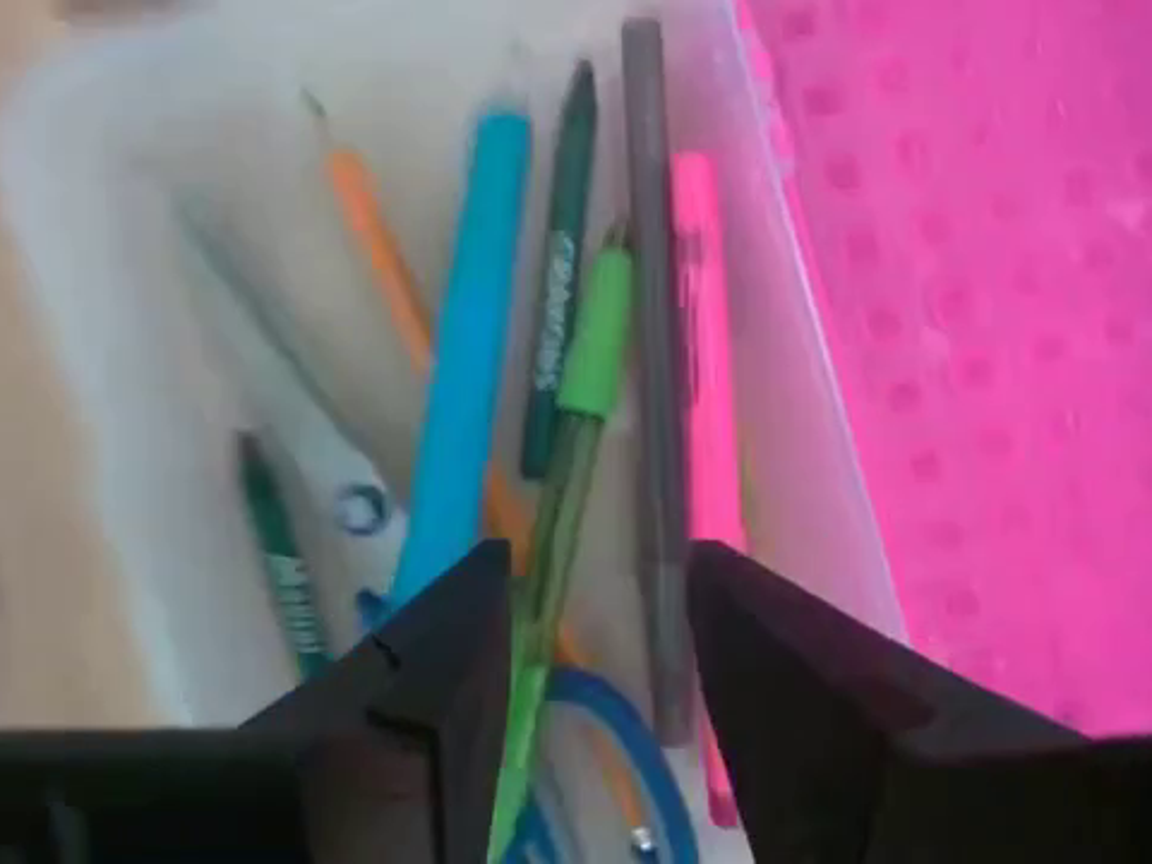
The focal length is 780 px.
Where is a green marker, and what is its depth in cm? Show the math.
Position in the image: (577, 123)
Opposite edges: (537, 479), (585, 60)
Size in pixels = sqrt((585 - 537)**2 + (479 - 60)**2) = 422 px
True size ~ 8.7 cm
Depth = focal length * true size / size in pixels = 780 * 8.7 / 422 = 16.1 cm
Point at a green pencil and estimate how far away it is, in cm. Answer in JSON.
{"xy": [294, 598], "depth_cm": 16.7}
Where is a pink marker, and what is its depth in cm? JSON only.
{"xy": [694, 190], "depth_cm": 14.8}
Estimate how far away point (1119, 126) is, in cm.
17.0
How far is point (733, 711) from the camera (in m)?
0.088
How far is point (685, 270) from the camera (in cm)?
15.0
